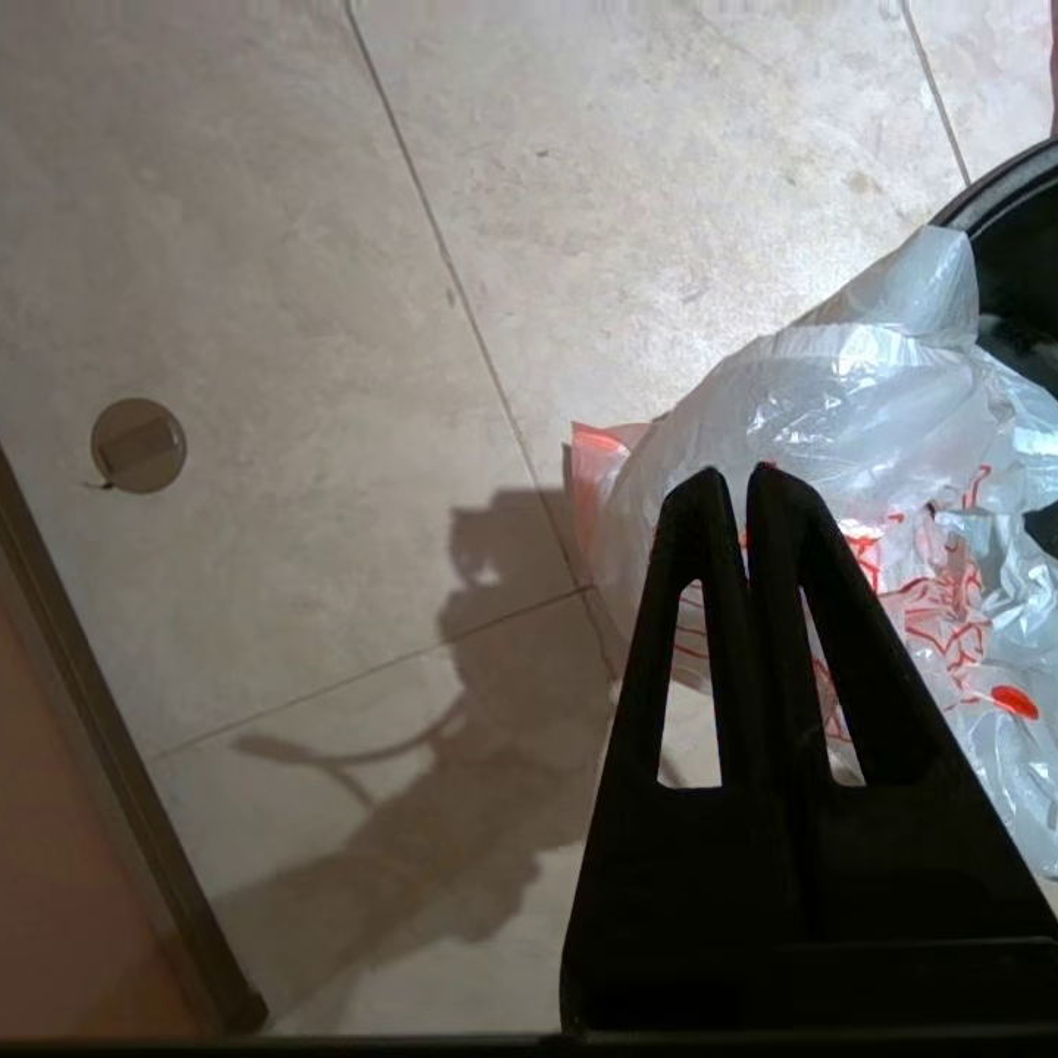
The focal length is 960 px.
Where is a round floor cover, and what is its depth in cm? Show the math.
Position in the image: (137, 444)
Edges: (90, 446), (187, 446)
Size in the image = 187 - 90 = 97 px
Real size: about 6.0 cm
Depth = focal length * real size / size in the image = 960 * 6.0 / 97 = 59.4 cm
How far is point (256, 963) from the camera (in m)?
0.63
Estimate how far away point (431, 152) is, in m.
0.56
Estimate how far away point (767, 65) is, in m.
0.55
